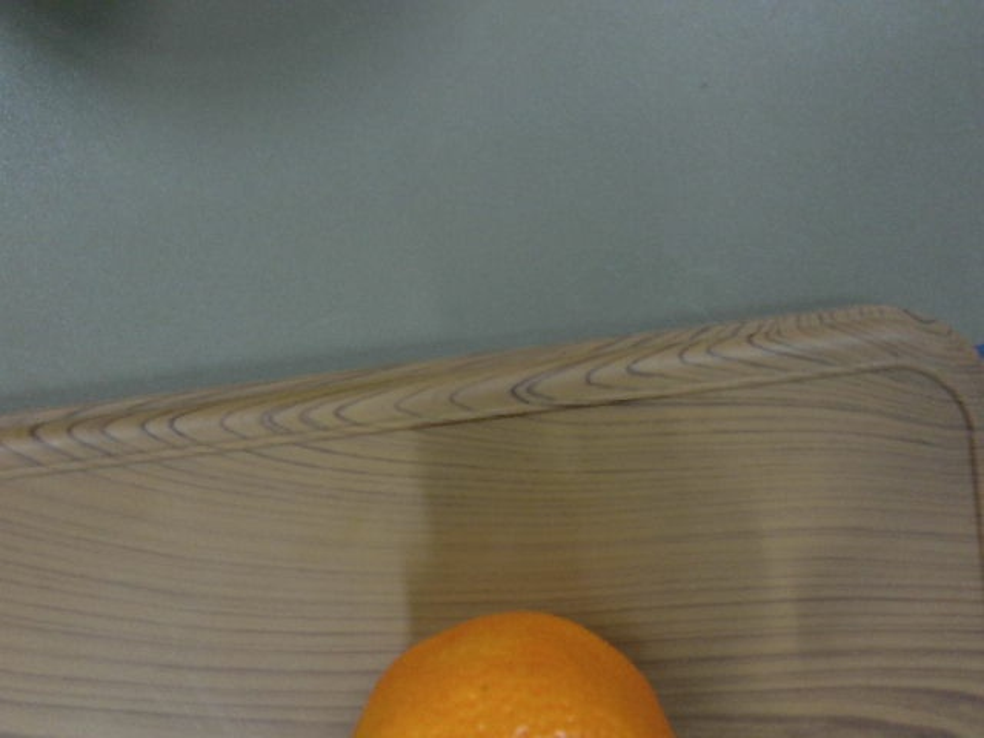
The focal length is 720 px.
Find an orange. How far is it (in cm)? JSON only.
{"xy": [517, 680], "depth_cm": 13.0}
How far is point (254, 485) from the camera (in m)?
0.170
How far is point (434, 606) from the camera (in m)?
0.170
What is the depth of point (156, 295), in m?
0.183
